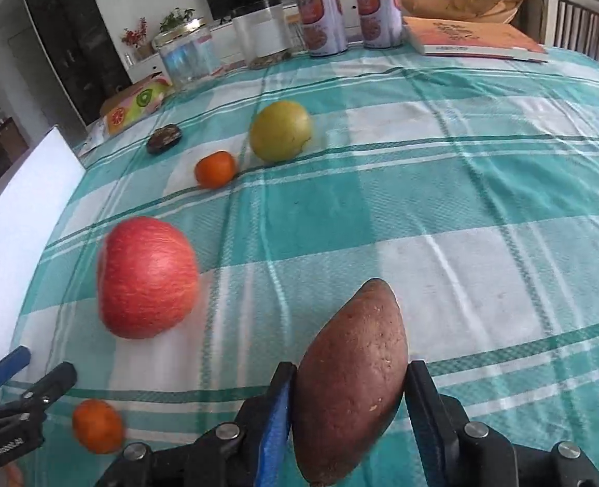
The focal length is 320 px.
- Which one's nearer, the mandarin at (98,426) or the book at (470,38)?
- the mandarin
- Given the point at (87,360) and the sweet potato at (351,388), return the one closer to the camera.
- the sweet potato at (351,388)
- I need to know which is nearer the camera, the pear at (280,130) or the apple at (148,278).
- the apple
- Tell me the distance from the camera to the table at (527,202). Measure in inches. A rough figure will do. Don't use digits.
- seven inches
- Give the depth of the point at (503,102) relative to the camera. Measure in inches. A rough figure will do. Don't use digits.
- ten inches
